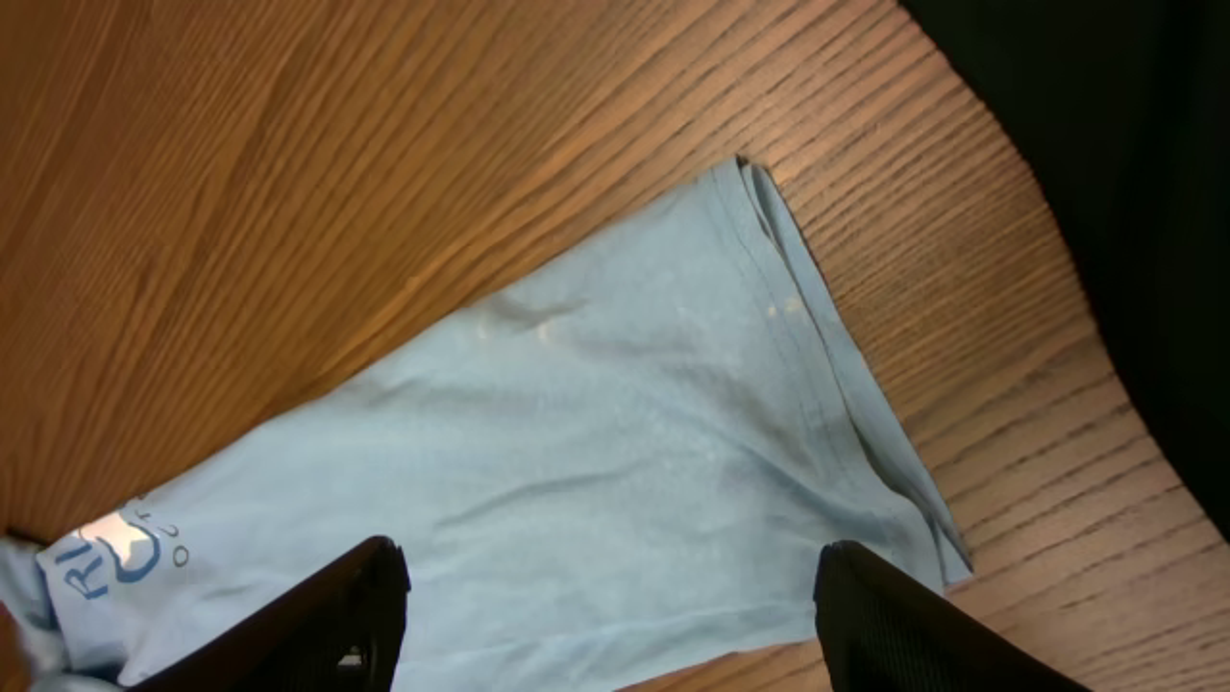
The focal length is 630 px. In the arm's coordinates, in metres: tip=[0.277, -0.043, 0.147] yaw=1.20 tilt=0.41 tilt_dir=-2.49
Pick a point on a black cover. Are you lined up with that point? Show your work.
Black cover: at (1096, 74)
Spot straight below the gripper: (752, 356)
Error right in the image ≈ 0.094 m
Error up in the image ≈ 0.092 m
Image right, in the arm's axes = (cos(yaw), sin(yaw)) = (cos(1.20), sin(1.20)) = (0.362, 0.932)
Image up, in the arm's axes = (-sin(yaw), cos(yaw)) = (-0.932, 0.362)
Move = error right × image right + error up × image up = 0.094 × (0.362, 0.932) + 0.092 × (-0.932, 0.362) = (-0.052, 0.121) m
Goal = tip + move = (0.277, -0.043) + (-0.052, 0.121) = (0.225, 0.078) m
Length of the move = √((-0.052)² + 0.121²) = 0.132 m
Lined up (within 0.02 m)? 0.132 ≥ 0.02, so no
